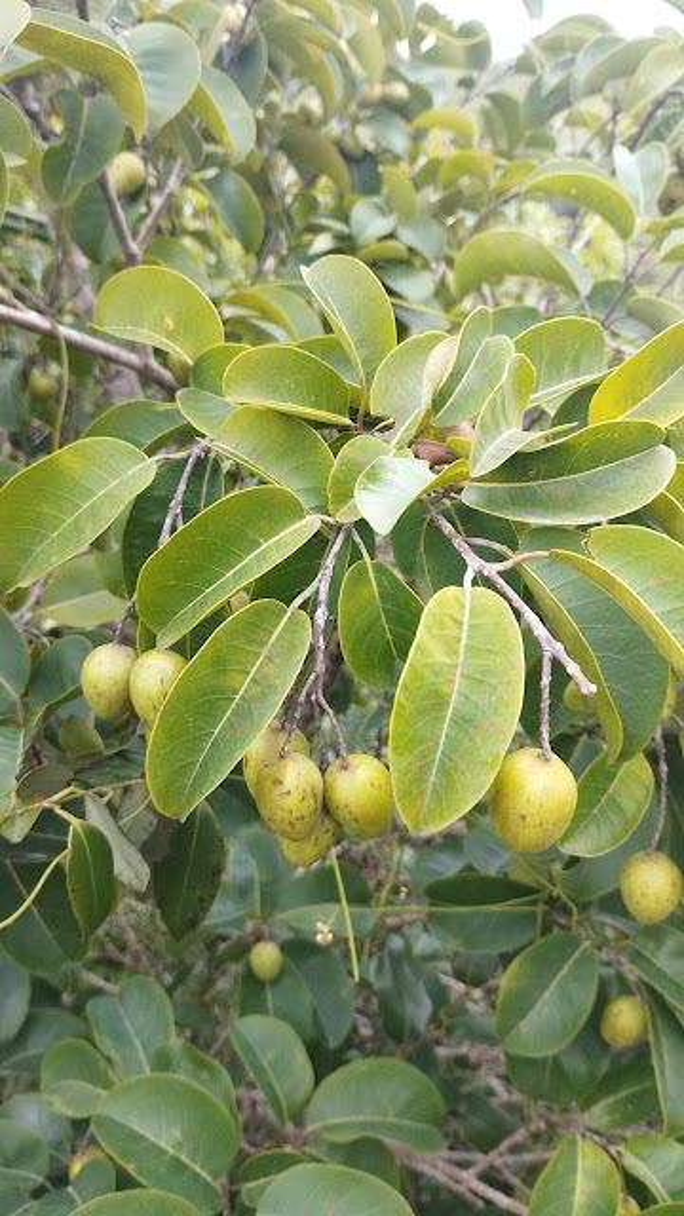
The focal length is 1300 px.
The green leaf near x=455, y=707 — depth, in mm? Format: JSON
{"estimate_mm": 348}

distance camera the unripe green fruit near x=532, y=800
(in mm) Format: JSON
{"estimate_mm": 373}

Distance from the branch near x=513, y=601 to the unripe green fruit near x=532, y=800, in mm? Format: JSON
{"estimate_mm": 58}

Checking: how far is the branch near x=513, y=601 from my camera right now, in mm? Format: JSON
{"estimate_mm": 366}

Please tell me the depth of the fruit cluster near x=314, y=795 as seen from the camera. (in mm) Format: JSON
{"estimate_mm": 394}

Tell me: the surface at x=418, y=791 or the surface at x=23, y=548, which is nearer the camera? Format: JSON
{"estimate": "surface at x=418, y=791"}

